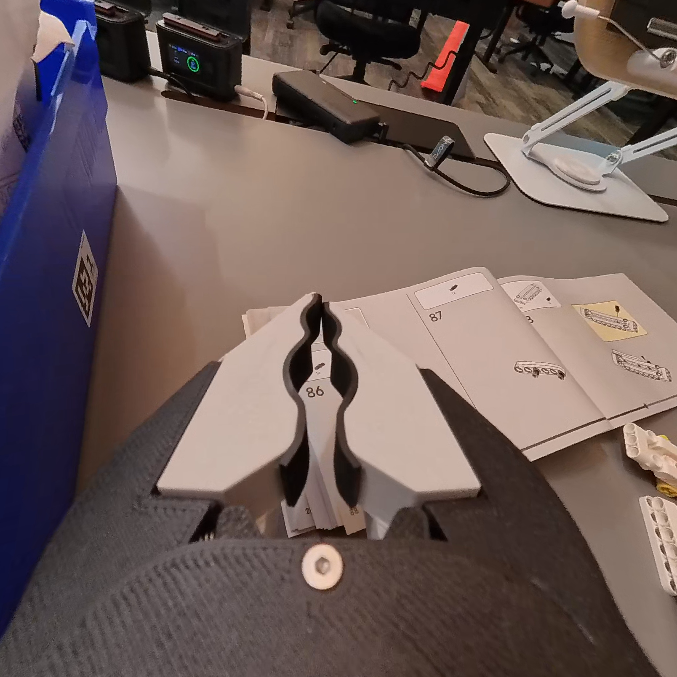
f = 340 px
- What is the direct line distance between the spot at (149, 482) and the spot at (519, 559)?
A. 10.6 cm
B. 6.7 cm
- B
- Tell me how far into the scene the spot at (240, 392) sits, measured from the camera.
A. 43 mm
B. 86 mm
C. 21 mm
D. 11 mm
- B
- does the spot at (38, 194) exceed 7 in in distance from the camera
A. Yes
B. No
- B
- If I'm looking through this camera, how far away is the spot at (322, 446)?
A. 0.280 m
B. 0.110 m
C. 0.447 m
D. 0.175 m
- D
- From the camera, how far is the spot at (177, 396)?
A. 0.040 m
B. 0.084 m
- B
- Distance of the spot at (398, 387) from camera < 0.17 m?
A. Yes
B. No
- A
